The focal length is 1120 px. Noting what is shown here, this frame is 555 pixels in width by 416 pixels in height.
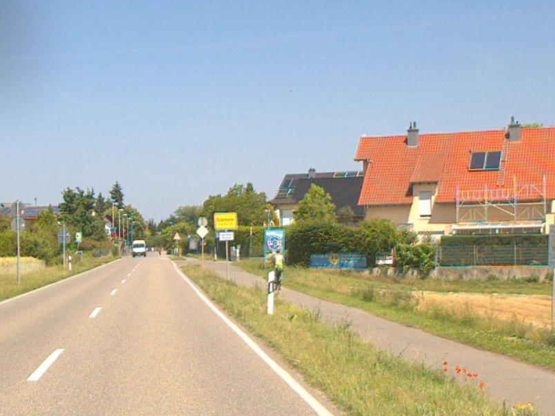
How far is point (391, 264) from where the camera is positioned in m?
75.4

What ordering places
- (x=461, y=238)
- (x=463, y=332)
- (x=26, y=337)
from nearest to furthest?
(x=26, y=337) < (x=463, y=332) < (x=461, y=238)

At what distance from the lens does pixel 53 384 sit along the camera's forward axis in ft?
40.3

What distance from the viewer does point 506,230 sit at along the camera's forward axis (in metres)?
73.5

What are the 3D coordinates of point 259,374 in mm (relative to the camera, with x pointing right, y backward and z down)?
(-219, -13544, 1926)

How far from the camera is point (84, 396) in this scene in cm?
1128

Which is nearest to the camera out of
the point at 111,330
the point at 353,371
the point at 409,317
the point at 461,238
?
the point at 353,371

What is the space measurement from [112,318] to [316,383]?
11.6m

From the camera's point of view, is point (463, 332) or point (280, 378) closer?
point (280, 378)

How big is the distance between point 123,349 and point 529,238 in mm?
59328

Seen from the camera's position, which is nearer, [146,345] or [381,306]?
[146,345]

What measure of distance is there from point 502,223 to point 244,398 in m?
69.3

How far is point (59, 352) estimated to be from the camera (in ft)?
52.1

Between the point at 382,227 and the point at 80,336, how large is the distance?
57.4 metres

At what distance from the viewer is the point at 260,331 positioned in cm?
1959

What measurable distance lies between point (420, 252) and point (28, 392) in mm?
63904

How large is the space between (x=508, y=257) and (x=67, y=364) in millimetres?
61587

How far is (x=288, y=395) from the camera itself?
11589 millimetres

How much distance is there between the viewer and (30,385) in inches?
472

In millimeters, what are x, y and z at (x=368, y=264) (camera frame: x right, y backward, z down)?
(6098, -75680, 3601)

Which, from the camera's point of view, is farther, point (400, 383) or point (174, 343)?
point (174, 343)

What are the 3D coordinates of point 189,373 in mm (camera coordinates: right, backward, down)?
(-1073, -13543, 1924)

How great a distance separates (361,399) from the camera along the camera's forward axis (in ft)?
34.2
